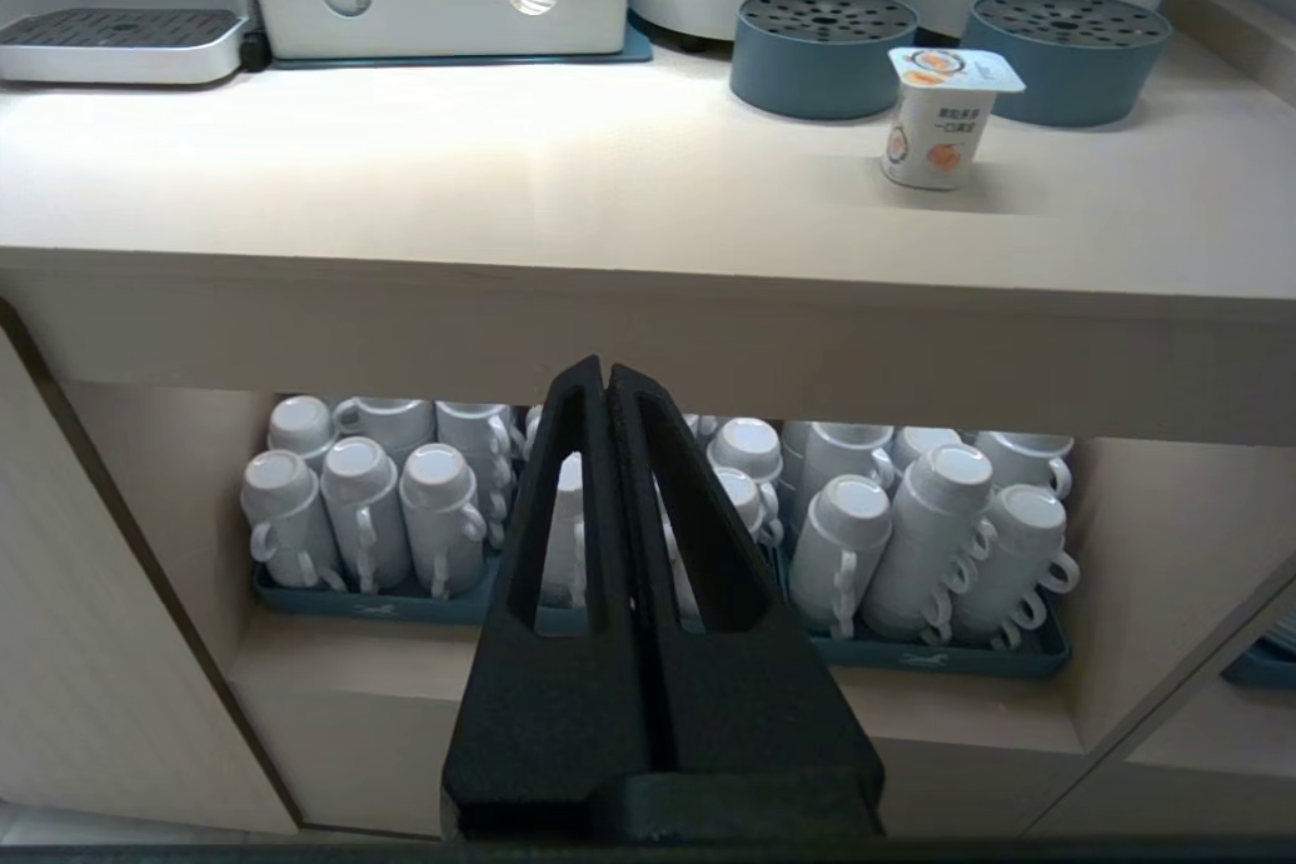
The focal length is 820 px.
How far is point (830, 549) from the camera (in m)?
0.728
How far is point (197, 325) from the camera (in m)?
0.470
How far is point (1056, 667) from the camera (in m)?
0.759
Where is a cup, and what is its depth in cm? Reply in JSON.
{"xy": [936, 121], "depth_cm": 44.3}
